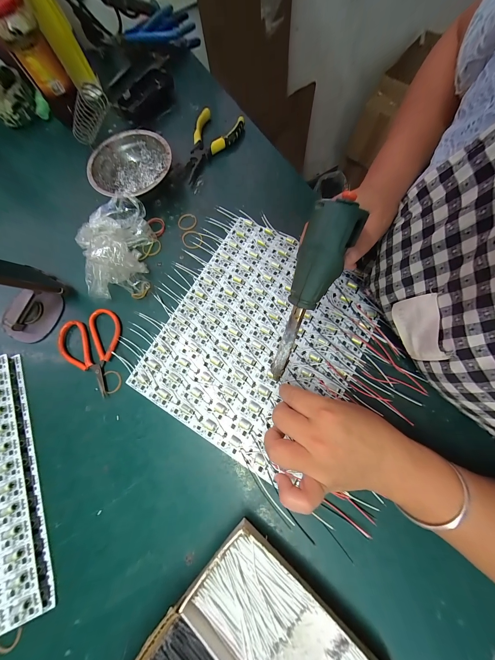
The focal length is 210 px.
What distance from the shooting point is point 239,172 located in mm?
348

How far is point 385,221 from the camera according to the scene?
20.6 centimetres

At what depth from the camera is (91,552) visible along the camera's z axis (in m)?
0.233

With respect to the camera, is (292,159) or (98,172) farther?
(292,159)

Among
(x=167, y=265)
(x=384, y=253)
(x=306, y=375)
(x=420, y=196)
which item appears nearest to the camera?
(x=420, y=196)

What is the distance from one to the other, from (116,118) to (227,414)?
1.777 feet

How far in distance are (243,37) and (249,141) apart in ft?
0.843

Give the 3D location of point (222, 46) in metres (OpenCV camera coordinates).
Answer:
(-0.053, -0.596, 0.449)

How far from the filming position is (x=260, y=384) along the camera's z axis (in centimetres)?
26.6

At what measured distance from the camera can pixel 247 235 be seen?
32.1 centimetres

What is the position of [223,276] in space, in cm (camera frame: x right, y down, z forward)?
(-3.5, -7.7, 30.8)

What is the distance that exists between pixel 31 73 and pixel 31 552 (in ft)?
2.110

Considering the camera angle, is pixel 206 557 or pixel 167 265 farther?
pixel 167 265

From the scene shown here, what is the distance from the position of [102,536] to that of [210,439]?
0.505 ft

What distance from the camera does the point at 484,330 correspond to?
15.5 centimetres

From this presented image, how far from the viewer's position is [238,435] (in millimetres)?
253

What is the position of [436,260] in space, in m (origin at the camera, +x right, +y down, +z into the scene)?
(0.158, -0.058, 0.179)

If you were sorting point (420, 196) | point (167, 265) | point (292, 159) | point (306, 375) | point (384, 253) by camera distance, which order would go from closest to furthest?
point (420, 196) → point (384, 253) → point (306, 375) → point (167, 265) → point (292, 159)

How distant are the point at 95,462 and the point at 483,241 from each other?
427mm

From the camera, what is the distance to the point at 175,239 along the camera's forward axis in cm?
33.1

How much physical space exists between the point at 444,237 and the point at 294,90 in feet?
2.275

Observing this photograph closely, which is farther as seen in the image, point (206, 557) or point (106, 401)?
point (106, 401)

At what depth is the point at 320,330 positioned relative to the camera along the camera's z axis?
278mm
